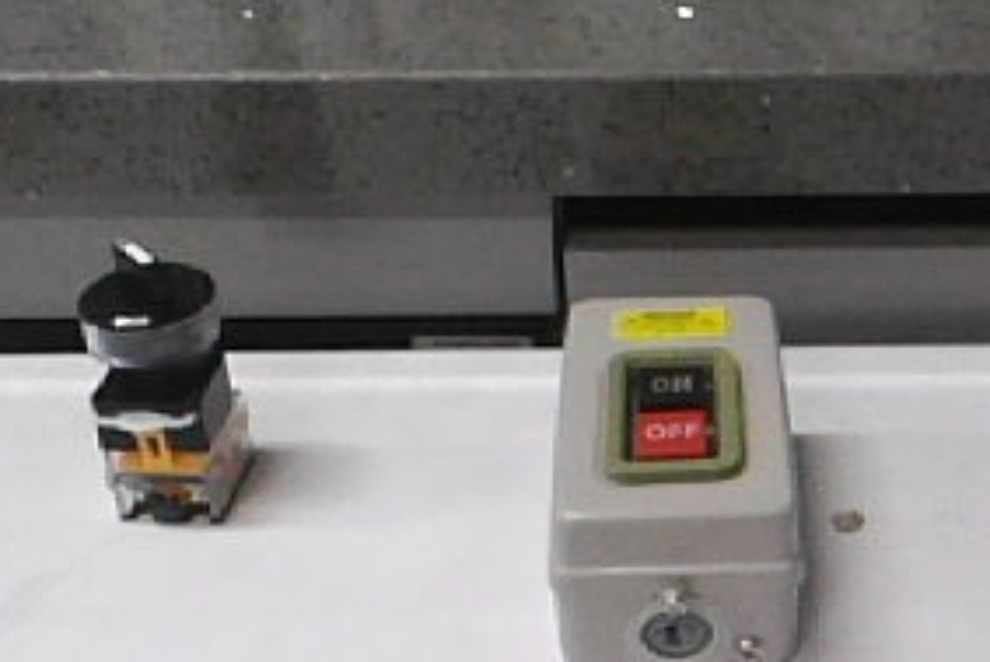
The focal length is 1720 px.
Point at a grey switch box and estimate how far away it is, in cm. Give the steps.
Position in the image: (676, 558)
Opposite edges: (554, 485), (795, 485)
Span in the image = 795 - 554 = 241 px
Actual span ≈ 5.6 cm
Distance from the camera = focal length · actual span / span in the image = 1720 · 5.6 / 241 = 40.0 cm
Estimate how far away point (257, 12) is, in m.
0.541
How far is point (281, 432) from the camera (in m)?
0.508
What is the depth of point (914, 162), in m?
0.497
